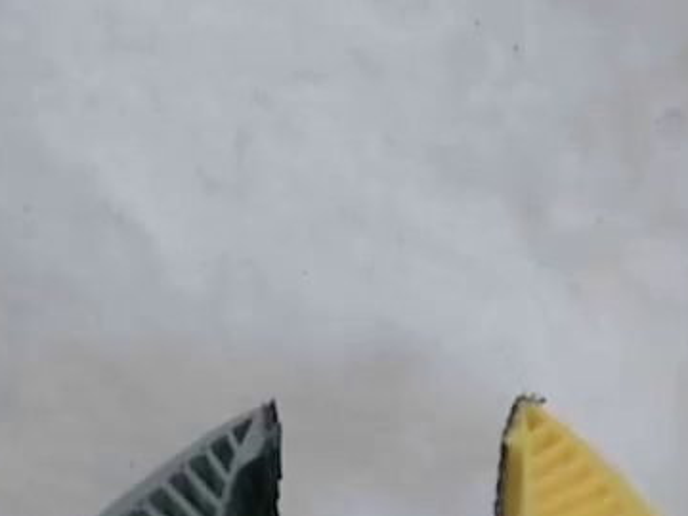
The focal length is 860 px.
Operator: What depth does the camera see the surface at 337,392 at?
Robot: 152mm from the camera.
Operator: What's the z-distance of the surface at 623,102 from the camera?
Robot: Around 142mm.
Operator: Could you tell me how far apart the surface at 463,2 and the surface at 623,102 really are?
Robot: Around 31mm, point to point.
